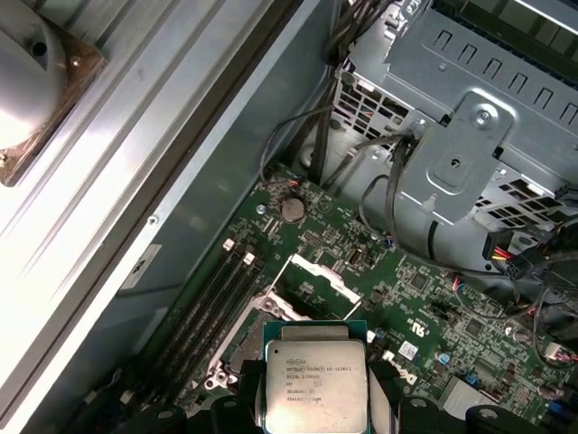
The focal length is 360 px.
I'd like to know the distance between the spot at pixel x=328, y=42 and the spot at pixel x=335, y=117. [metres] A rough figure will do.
0.08
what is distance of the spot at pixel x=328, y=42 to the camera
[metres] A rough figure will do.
0.25
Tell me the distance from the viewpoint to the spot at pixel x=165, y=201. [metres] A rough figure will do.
0.16
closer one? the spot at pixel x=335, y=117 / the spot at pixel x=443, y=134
spot at pixel x=443, y=134
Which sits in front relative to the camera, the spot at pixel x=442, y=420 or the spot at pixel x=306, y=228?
spot at pixel x=442, y=420
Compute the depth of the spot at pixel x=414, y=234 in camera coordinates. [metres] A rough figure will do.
0.32
